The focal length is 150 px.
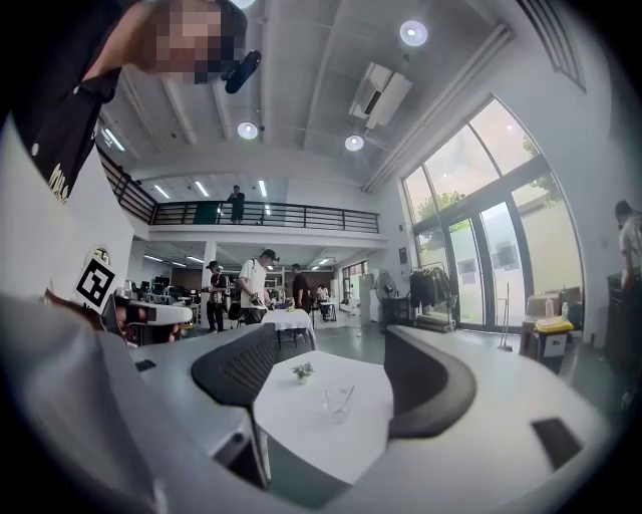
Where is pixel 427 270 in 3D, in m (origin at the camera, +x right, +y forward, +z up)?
(2.411, 3.137, -0.418)

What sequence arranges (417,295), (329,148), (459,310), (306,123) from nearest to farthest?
(459,310) < (417,295) < (306,123) < (329,148)

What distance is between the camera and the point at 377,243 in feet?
16.131

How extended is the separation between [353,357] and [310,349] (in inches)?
31.87

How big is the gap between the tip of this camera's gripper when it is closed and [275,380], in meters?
0.706

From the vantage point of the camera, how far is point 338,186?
214.85 inches

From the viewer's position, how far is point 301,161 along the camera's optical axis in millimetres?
5181

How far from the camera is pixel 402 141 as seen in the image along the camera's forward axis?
330.3cm

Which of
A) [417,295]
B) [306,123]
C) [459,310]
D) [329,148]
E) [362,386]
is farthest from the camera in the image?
[329,148]

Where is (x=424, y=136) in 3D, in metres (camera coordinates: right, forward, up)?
(2.655, 2.980, 3.114)

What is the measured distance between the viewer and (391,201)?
4.646 m

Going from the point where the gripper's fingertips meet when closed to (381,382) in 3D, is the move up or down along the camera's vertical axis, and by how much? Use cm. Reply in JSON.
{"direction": "down", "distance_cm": 50.1}

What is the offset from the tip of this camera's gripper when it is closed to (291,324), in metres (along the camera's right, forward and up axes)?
(-0.419, 1.671, -0.857)

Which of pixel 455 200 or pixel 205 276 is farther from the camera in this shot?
pixel 205 276

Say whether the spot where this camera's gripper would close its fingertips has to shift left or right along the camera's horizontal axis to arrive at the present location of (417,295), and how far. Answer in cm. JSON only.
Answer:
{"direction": "right", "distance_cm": 230.7}

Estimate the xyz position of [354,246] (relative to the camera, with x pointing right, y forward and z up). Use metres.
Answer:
(0.933, 4.709, 0.201)

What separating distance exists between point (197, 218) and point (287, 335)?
4.442 m

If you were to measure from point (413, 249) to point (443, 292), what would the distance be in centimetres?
152.1

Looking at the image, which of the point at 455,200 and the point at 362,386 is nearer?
the point at 362,386

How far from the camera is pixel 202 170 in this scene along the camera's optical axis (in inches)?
167.63

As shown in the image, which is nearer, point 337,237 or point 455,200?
point 455,200

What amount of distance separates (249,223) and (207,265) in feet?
5.820

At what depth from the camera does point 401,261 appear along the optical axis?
4.190m

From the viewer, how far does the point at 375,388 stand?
0.471 meters

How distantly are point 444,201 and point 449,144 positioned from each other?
1.524 meters

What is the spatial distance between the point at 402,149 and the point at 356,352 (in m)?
5.163

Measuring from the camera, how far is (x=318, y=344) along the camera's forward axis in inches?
117.09
